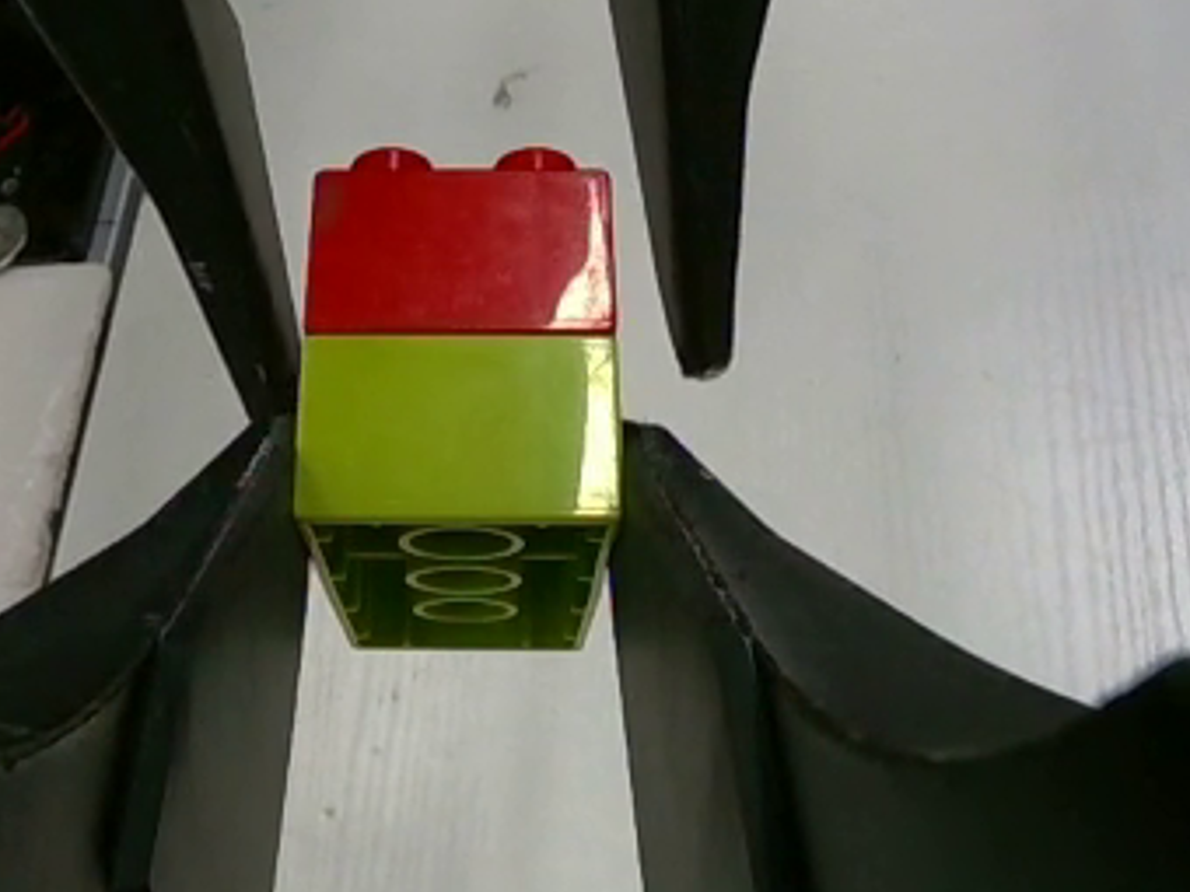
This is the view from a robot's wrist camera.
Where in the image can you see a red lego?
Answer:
column 460, row 246
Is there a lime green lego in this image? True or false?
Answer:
true
